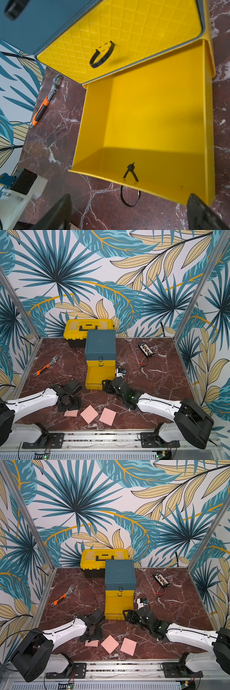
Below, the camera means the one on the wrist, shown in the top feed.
The arm's lateral step to align the jaws with the white bracket @ column 17, row 198 is 6.5 inches left.
To grasp the blue connector @ column 5, row 178, the jaws have to slide left.
The distance between the lens and the blue connector @ column 5, row 178 is 8.6 inches.
